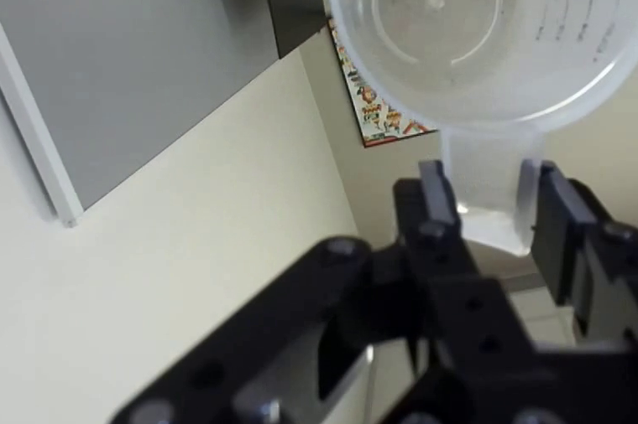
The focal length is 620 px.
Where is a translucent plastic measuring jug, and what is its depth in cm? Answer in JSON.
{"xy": [495, 43], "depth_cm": 19.6}
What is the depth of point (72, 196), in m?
1.007
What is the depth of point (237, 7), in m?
1.767
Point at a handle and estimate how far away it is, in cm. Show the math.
Pixel: (492, 160)
Endpoints: (491, 245), (492, 133)
Size in the image = sqrt((492 - 491)**2 + (245 - 133)**2) = 112 px
Physical size ~ 3.1 cm
Distance = focal length * physical size / size in the image = 620 * 3.1 / 112 = 17.2 cm
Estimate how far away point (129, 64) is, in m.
1.222
